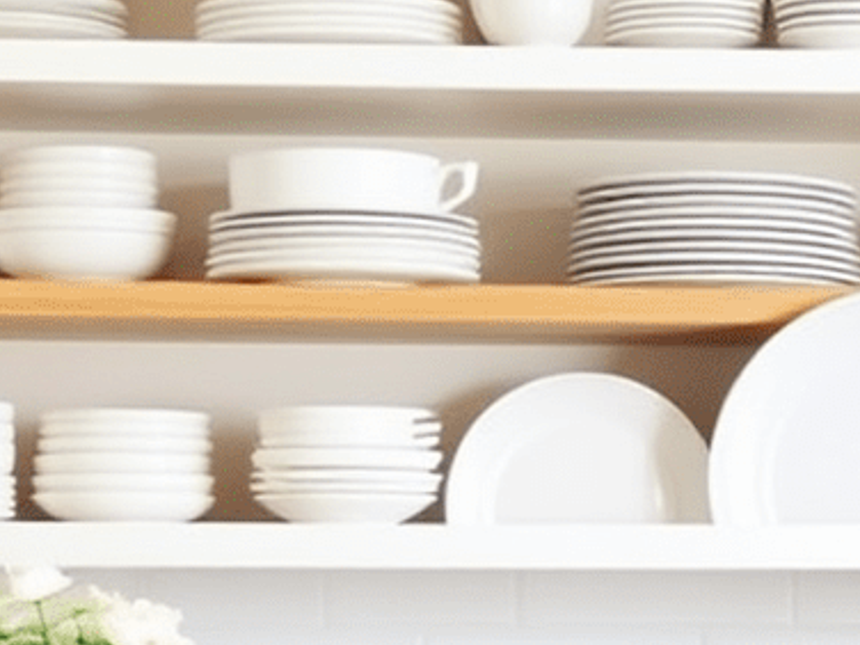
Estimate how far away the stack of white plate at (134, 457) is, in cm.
329.9
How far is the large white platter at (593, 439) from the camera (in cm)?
348.0
